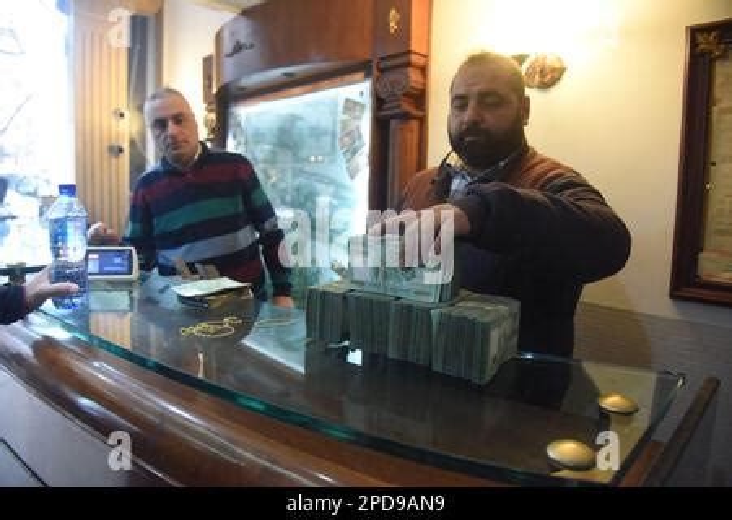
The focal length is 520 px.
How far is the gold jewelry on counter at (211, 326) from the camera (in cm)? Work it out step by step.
Edges: (180, 334), (243, 321)
Physical size ≈ 12.7 cm
Apparent size = sqrt((243 - 180)^2 + (334 - 321)^2) = 64 px
Distance from the camera = focal length * physical size / apparent size = 520 * 12.7 / 64 = 103.2 cm
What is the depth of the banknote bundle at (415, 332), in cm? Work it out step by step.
Edges: (417, 301), (405, 361)
Physical size ≈ 8.9 cm
Apparent size = sqrt((417 - 405)^2 + (361 - 301)^2) = 61 px
Distance from the camera = focal length * physical size / apparent size = 520 * 8.9 / 61 = 75.9 cm
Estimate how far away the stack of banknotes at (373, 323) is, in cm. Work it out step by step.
Edges: (371, 293), (371, 354)
Physical size ≈ 9.4 cm
Apparent size = 354 - 293 = 61 px
Distance from the camera = focal length * physical size / apparent size = 520 * 9.4 / 61 = 80.1 cm
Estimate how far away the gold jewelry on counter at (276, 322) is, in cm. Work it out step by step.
Edges: (254, 323), (297, 319)
Physical size ≈ 9.2 cm
Apparent size = sqrt((297 - 254)^2 + (323 - 319)^2) = 43 px
Distance from the camera = focal length * physical size / apparent size = 520 * 9.2 / 43 = 111.3 cm
